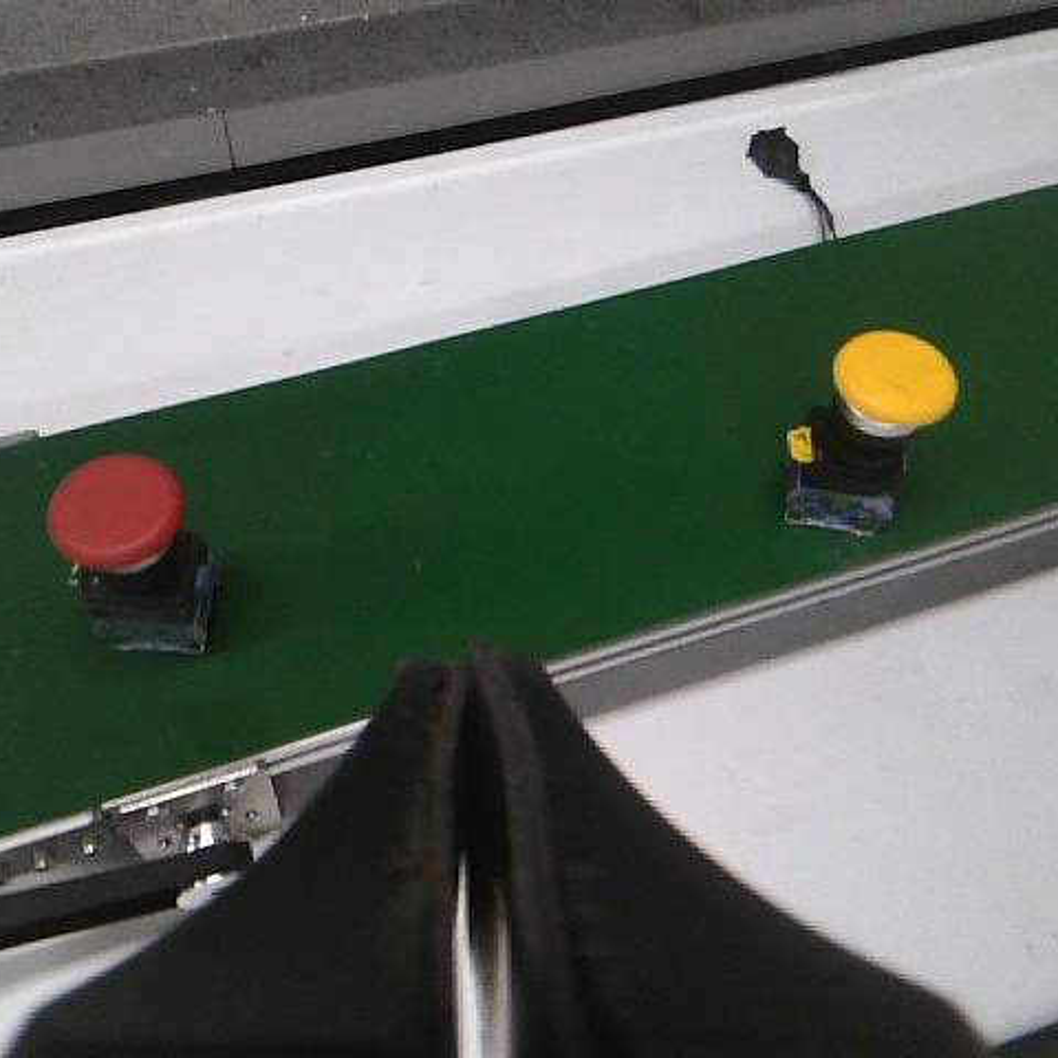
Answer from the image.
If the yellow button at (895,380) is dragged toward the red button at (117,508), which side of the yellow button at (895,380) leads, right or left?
left
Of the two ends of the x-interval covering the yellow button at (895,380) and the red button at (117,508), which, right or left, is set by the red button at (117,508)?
left
